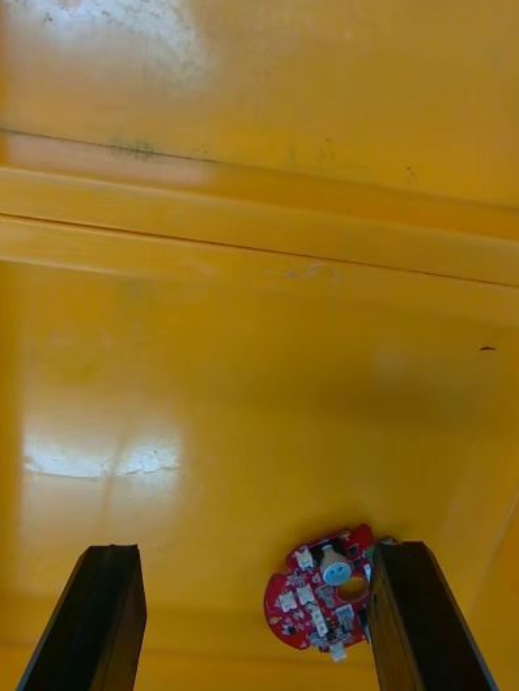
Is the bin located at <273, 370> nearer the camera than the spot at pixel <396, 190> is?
no
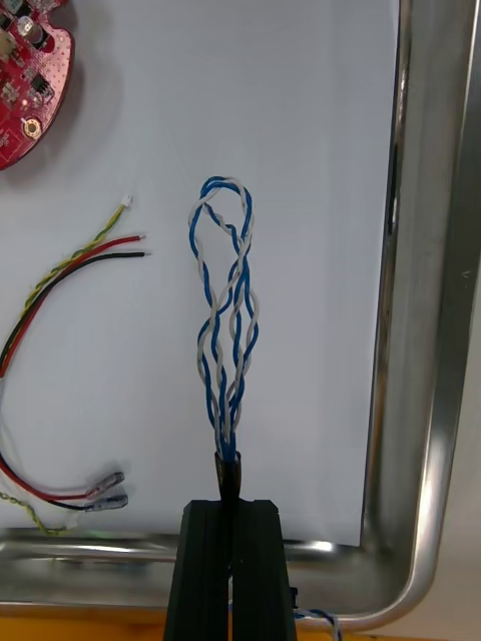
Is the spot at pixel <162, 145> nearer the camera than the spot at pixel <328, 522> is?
yes
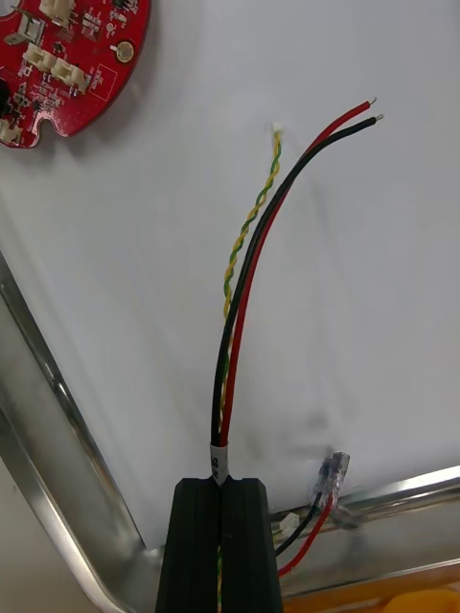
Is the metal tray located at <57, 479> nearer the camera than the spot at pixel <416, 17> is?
no
